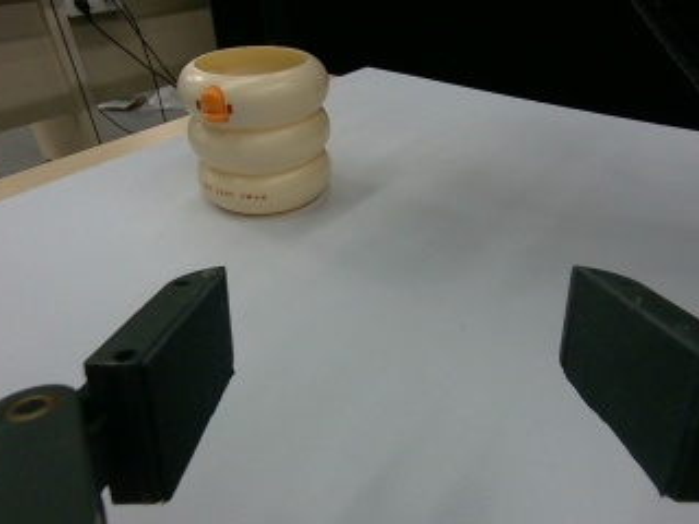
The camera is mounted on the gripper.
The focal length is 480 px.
the holder at (258, 132) observed depth:
31.0 centimeters.
pixel (368, 324) distance to camera:
26.1 centimeters.
pixel (608, 215) or pixel (444, 415) farther away:
Pixel (608, 215).
camera-nearest of pixel (81, 439) and pixel (394, 260):
Pixel (81, 439).
farther one between pixel (132, 90) and pixel (22, 258):
Pixel (132, 90).
